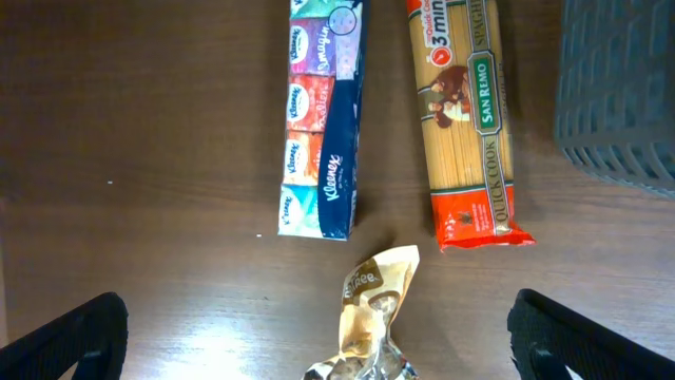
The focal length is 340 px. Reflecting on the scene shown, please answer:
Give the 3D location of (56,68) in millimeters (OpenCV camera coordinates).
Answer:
(-387, -169, 465)

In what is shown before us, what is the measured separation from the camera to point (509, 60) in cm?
35.3

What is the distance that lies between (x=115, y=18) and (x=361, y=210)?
405mm

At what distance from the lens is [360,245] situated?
395mm

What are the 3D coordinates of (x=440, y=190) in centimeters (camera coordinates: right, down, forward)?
(10.3, -0.1, 34.7)

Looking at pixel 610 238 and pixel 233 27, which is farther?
pixel 233 27

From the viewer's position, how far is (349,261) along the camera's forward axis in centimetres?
39.9

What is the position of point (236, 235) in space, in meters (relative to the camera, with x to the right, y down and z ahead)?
(-0.126, 0.056, 0.425)

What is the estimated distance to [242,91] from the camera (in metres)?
0.413

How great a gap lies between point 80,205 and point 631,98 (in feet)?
1.947

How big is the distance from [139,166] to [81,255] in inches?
6.28

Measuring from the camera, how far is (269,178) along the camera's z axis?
412 millimetres

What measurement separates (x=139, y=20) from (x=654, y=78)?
1.697ft

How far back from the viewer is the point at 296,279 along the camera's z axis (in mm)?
413

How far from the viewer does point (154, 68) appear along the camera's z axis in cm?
43.5

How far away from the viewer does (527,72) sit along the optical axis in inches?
13.77

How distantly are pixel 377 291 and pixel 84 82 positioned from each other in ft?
1.535

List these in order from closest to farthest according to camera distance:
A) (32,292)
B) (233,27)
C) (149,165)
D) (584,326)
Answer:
(584,326)
(233,27)
(149,165)
(32,292)

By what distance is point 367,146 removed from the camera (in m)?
0.387

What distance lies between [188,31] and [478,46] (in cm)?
34.0

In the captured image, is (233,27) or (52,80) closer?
(233,27)

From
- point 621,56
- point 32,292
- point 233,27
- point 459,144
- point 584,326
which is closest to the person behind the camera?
point 584,326

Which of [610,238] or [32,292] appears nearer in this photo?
[610,238]
